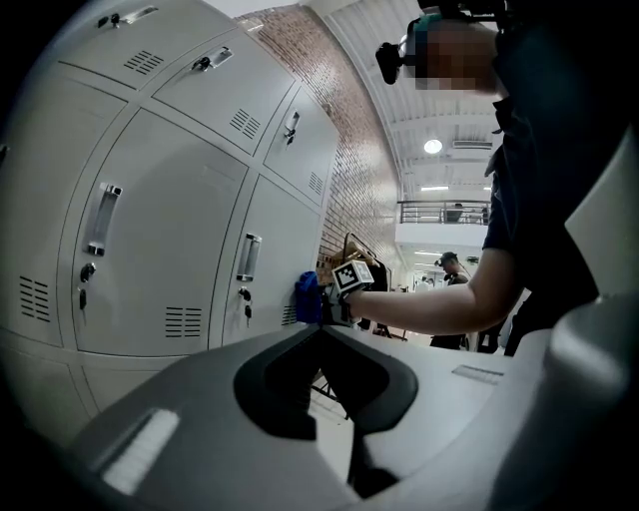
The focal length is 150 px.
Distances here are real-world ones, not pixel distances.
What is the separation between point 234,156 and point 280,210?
17.1 cm

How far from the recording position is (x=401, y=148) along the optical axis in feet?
11.99

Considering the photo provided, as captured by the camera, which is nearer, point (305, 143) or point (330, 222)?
point (305, 143)

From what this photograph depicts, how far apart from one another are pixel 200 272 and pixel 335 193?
4.801ft

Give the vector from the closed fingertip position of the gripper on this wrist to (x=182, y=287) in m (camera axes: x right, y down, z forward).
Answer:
(-0.251, 0.007, 0.099)

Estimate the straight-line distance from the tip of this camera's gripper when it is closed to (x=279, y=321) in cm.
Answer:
35.0

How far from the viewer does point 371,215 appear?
2.44m

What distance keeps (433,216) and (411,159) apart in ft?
6.25

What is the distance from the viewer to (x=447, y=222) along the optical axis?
3.63 metres

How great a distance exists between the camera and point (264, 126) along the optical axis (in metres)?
0.31

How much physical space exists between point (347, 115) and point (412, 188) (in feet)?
13.71

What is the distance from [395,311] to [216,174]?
47.9cm

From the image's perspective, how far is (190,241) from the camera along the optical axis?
8.63 inches

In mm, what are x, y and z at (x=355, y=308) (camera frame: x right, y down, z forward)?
(92, 139, 363)

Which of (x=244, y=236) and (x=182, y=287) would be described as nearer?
(x=182, y=287)

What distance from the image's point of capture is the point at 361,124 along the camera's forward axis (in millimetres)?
2037

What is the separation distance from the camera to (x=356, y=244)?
4.381ft

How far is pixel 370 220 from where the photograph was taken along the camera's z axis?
2.41 meters

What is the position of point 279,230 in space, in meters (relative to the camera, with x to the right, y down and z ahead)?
(-0.107, -0.063, 0.387)

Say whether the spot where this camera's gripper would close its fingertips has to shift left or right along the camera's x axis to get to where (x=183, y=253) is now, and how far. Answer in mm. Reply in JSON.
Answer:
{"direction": "left", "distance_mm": 246}

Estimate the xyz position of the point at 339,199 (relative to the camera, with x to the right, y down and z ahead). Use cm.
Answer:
(21.7, -58.8, 155.0)

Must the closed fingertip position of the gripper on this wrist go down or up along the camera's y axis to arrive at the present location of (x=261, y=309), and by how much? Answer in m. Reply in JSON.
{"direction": "down", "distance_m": 0.088}

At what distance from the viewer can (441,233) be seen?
367.9 cm

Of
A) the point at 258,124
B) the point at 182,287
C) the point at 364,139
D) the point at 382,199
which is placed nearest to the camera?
the point at 182,287

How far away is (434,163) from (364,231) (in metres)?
3.98

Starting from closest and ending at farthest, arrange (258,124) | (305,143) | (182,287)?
(182,287)
(258,124)
(305,143)

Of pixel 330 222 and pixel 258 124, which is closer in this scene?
pixel 258 124
